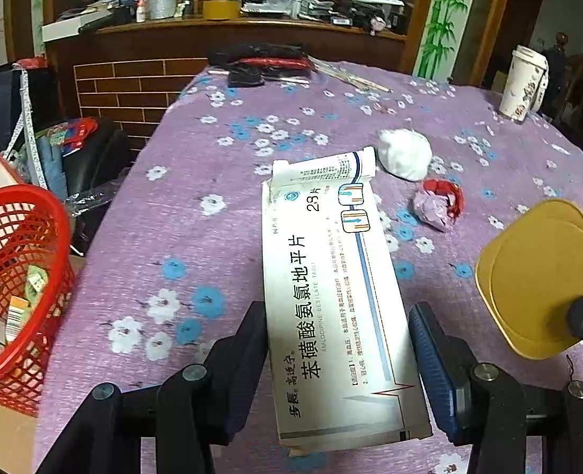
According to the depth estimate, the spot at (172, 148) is 36.2 centimetres from the camera.
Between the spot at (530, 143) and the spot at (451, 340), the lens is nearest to the spot at (451, 340).
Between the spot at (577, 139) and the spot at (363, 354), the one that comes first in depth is the spot at (363, 354).
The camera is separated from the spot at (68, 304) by 20.4 centimetres.
